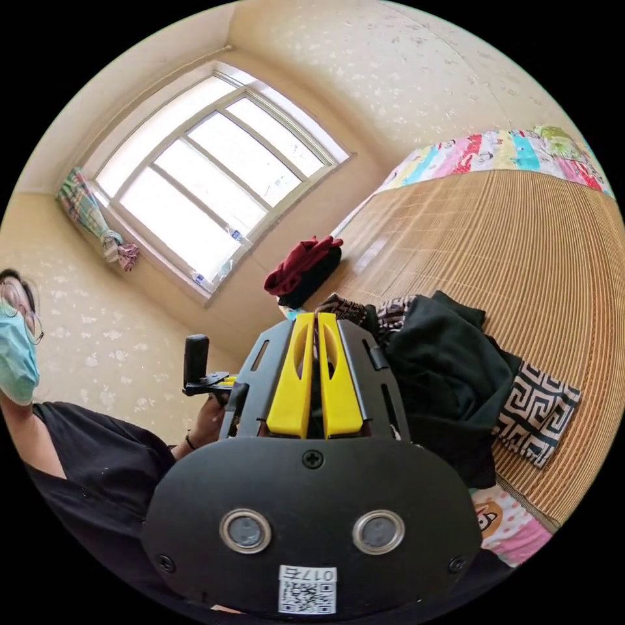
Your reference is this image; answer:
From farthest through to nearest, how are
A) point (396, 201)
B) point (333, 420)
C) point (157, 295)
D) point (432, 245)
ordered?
point (157, 295)
point (396, 201)
point (432, 245)
point (333, 420)

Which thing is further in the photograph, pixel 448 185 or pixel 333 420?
pixel 448 185

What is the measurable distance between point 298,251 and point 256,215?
122.9cm

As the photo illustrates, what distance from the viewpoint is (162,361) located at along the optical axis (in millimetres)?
975

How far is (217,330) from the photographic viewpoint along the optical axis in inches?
64.63

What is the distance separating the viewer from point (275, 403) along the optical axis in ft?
0.22

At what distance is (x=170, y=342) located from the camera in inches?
46.46

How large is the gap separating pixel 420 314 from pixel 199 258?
5.999 feet

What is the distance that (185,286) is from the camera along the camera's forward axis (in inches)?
54.05

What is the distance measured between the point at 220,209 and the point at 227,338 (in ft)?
4.15

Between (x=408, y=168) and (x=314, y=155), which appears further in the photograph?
(x=314, y=155)

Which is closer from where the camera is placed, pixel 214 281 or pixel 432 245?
pixel 432 245

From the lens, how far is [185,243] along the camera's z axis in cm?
139.2

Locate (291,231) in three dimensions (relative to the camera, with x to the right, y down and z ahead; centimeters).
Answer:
(-19.7, -80.9, 158.9)

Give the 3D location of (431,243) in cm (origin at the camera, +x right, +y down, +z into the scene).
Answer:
(36.7, -22.8, 46.2)

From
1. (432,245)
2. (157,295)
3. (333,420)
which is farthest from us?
(157,295)

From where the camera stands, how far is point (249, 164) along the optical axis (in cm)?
139.0

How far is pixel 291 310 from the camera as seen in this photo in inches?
34.22

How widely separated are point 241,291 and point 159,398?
113.4 centimetres

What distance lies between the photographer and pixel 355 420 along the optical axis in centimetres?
6.0

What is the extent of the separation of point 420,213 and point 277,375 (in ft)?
2.67

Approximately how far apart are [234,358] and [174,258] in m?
1.15

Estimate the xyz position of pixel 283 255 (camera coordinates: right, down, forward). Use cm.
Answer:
(-27.0, -58.3, 163.3)
